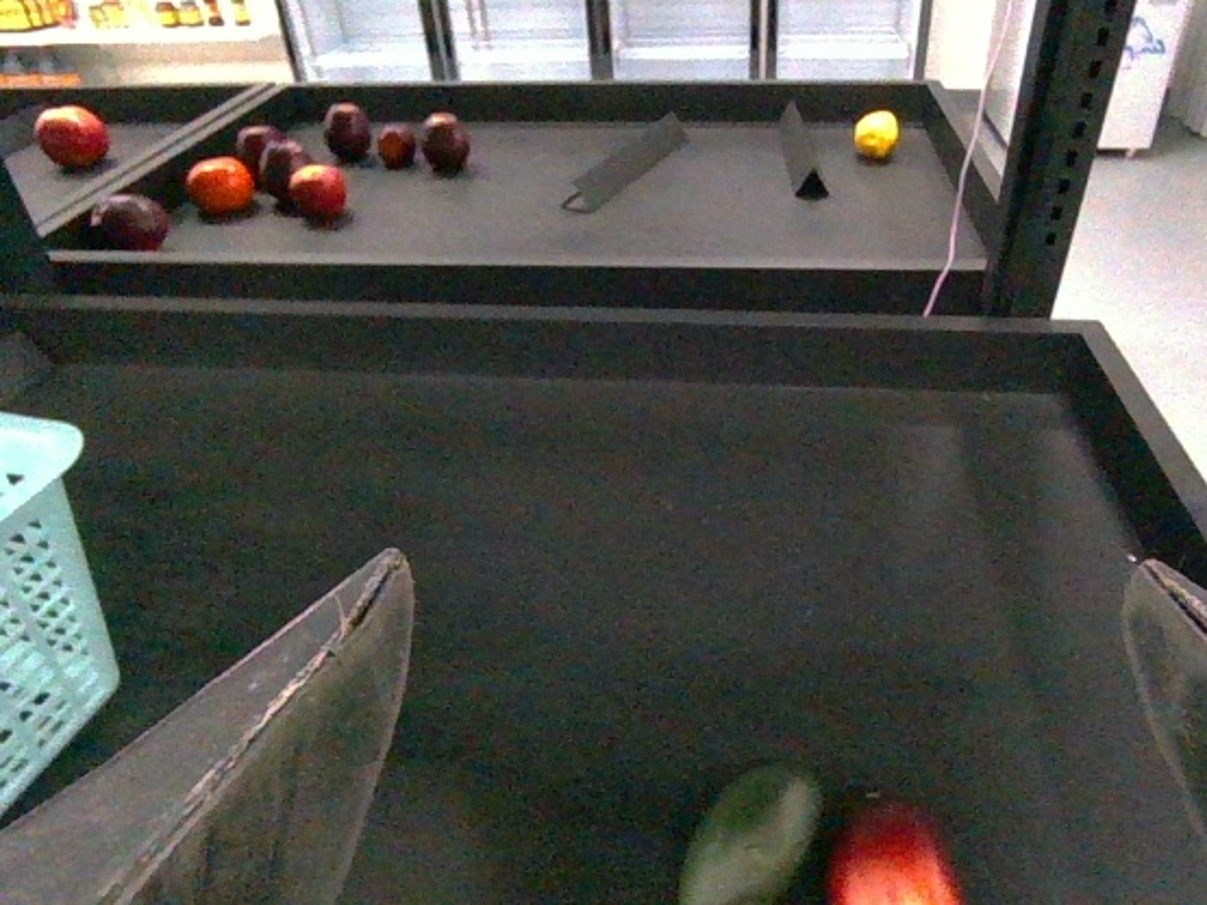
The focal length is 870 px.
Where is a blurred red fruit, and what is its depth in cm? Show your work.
Location: (890, 860)
Endpoints: (834, 853), (944, 853)
Size in pixels = 944 - 834 = 110 px
True size ≈ 5.5 cm
Distance = focal length × true size / size in pixels = 870 × 5.5 / 110 = 43.5 cm
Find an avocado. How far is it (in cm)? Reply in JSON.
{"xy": [751, 842], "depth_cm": 43.7}
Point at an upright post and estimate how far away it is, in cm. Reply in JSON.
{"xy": [1077, 79], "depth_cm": 70.8}
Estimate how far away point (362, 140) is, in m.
1.436
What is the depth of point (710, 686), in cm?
56.5
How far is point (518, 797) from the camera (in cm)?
49.9
